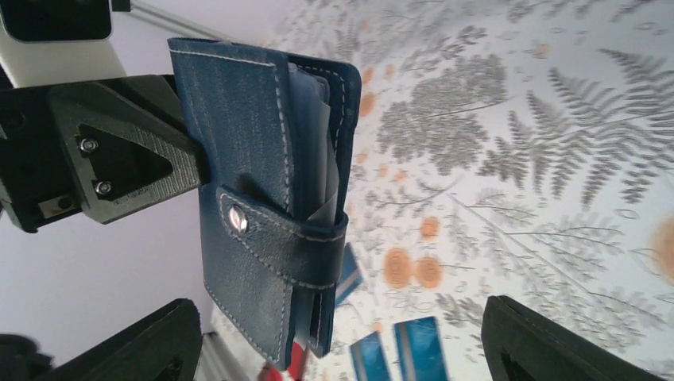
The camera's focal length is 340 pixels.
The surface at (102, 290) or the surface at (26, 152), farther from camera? surface at (102, 290)
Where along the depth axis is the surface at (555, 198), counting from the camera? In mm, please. 223
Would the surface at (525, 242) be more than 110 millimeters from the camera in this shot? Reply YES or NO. YES
